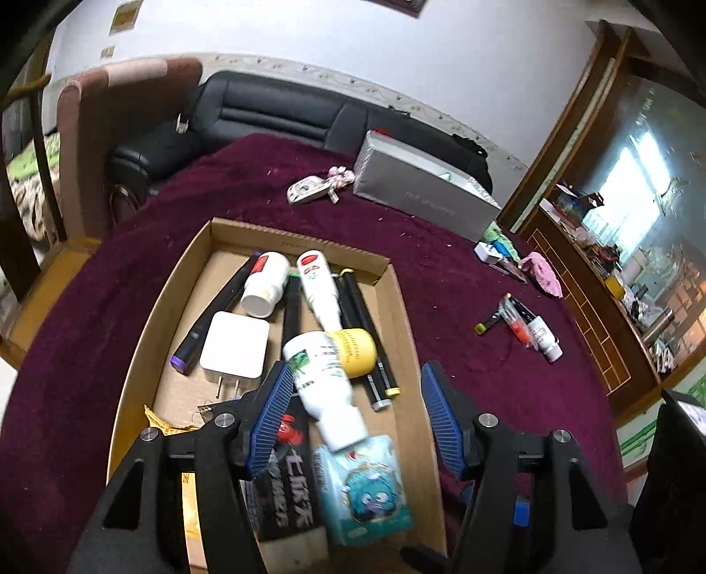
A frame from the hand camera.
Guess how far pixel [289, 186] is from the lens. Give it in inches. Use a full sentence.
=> In this image, the depth of pixel [289, 186] is roughly 16.1 inches.
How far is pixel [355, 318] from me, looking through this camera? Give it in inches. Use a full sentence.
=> Measured from the camera, pixel [355, 318] is 9.9 inches away.
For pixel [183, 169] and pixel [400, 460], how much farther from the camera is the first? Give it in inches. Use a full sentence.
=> From the camera, pixel [183, 169] is more distant than pixel [400, 460] by 31.2 inches.
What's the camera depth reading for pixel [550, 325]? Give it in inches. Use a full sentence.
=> The distance from the camera to pixel [550, 325] comes out to 17.9 inches.
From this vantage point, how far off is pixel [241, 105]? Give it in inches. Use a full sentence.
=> In camera coordinates, pixel [241, 105] has a depth of 42.4 inches.
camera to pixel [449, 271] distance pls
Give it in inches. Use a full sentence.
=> In camera coordinates, pixel [449, 271] has a depth of 16.5 inches.
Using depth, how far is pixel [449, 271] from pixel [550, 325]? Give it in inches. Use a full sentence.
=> The real-world distance between pixel [449, 271] and pixel [550, 325] is approximately 10.9 inches.
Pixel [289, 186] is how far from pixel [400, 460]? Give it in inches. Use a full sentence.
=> The real-world distance between pixel [400, 460] and pixel [289, 186] is approximately 16.1 inches.
